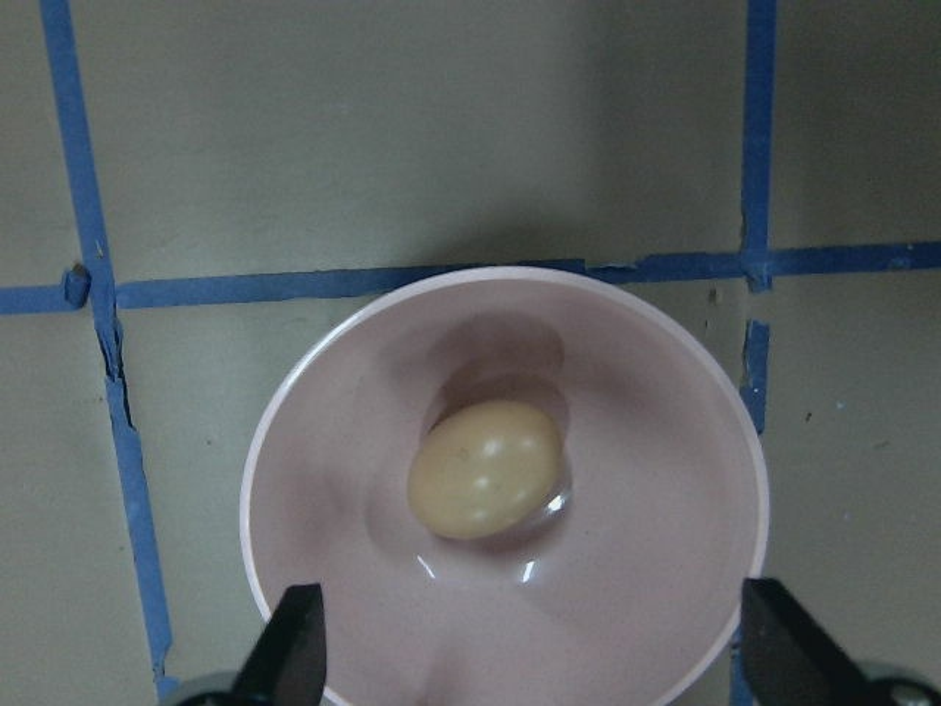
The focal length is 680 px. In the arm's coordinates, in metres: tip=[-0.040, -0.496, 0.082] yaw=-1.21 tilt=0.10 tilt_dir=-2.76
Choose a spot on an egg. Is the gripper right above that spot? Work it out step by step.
Egg: at (488, 466)
Where the gripper would land: (512, 492)
Offset right in the picture ≈ -0.007 m
Offset up in the picture ≈ 0.009 m
Picture right, in the arm's axes = (cos(yaw), sin(yaw)) = (cos(-1.21), sin(-1.21)) = (0.353, -0.936)
Picture up, in the arm's axes = (-sin(yaw), cos(yaw)) = (0.936, 0.353)
Move = offset right * picture right + offset up * picture up = -0.007 * (0.353, -0.936) + 0.009 * (0.936, 0.353) = (0.006, 0.010) m
Target = tip + move = (-0.040, -0.496) + (0.006, 0.010) = (-0.034, -0.486) m
Length of the move = sqrt(0.006^2 + 0.010^2) = 0.012 m
Lined up (within 0.02 m)? 0.012 < 0.02, so yes
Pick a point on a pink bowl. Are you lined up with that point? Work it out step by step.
Pink bowl: at (603, 606)
Where the gripper would land: (512, 492)
Offset right in the picture ≈ 0.031 m
Offset up in the picture ≈ -0.040 m
Picture right, in the arm's axes = (cos(yaw), sin(yaw)) = (cos(-1.21), sin(-1.21)) = (0.353, -0.936)
Picture up, in the arm's axes = (-sin(yaw), cos(yaw)) = (0.936, 0.353)
Move = offset right * picture right + offset up * picture up = 0.031 * (0.353, -0.936) + (-0.040) * (0.936, 0.353) = (-0.026, -0.043) m
Target = tip + move = (-0.040, -0.496) + (-0.026, -0.043) = (-0.066, -0.539) m
Length of the move = sqrt((-0.026)^2 + (-0.043)^2) = 0.050 m
Lined up (within 0.02 m)? 0.050 >= 0.02, so no
